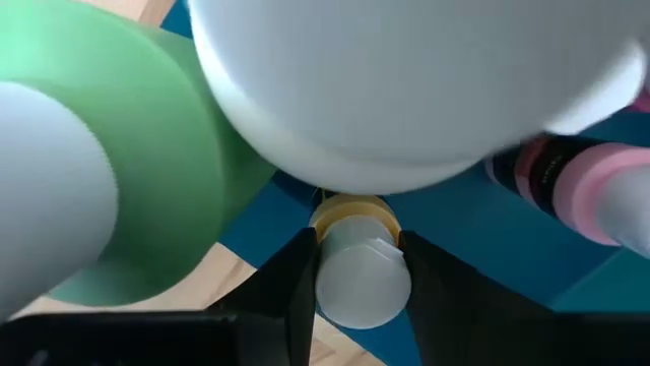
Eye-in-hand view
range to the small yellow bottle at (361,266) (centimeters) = 8.8
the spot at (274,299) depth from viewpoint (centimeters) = 6.3
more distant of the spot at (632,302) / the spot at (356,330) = spot at (632,302)
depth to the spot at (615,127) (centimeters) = 17.4
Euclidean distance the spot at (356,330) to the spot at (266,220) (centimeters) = 6.5
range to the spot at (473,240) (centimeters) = 19.8
